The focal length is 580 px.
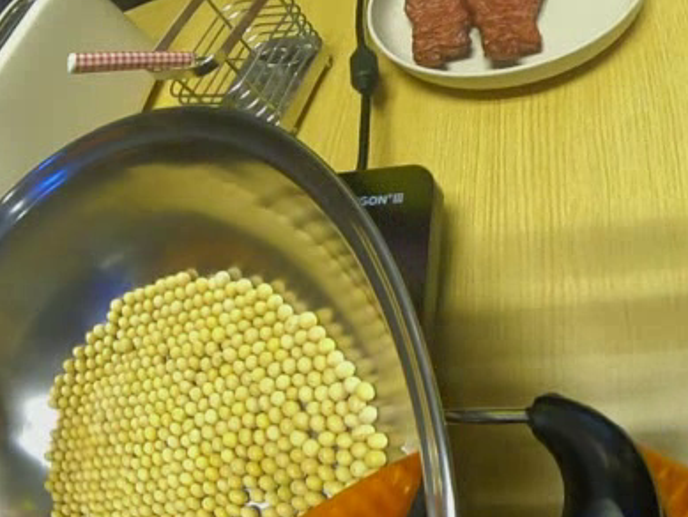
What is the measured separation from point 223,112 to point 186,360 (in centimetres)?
11.4

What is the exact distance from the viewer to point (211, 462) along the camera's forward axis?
0.204 meters

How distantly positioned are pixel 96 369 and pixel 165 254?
0.074 m

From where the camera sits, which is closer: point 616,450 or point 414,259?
point 616,450

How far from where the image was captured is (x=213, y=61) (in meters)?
0.326

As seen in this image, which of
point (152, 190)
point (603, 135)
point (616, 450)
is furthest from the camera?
point (603, 135)

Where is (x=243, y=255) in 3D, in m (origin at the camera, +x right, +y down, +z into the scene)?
(-0.041, -0.001, 0.225)

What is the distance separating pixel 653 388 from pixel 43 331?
294 millimetres

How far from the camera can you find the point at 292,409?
19.9 centimetres

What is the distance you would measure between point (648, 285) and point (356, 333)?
15.8cm

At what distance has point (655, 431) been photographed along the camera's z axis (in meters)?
0.222

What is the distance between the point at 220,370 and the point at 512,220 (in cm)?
18.2

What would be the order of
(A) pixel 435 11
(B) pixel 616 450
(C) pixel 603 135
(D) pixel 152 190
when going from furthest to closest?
(A) pixel 435 11 → (C) pixel 603 135 → (D) pixel 152 190 → (B) pixel 616 450

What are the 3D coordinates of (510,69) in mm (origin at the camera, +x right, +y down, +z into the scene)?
(92, -125, 302)

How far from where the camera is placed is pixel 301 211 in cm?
17.9

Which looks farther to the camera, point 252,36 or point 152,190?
point 252,36

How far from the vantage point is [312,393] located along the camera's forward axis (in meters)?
0.198

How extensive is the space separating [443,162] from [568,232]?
0.322 ft

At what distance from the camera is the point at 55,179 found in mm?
220

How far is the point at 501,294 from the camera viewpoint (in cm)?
29.0

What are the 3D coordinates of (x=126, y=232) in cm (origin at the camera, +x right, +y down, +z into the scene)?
(-9.8, -1.1, 23.9)

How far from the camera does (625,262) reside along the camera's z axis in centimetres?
26.2

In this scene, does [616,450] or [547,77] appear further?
[547,77]
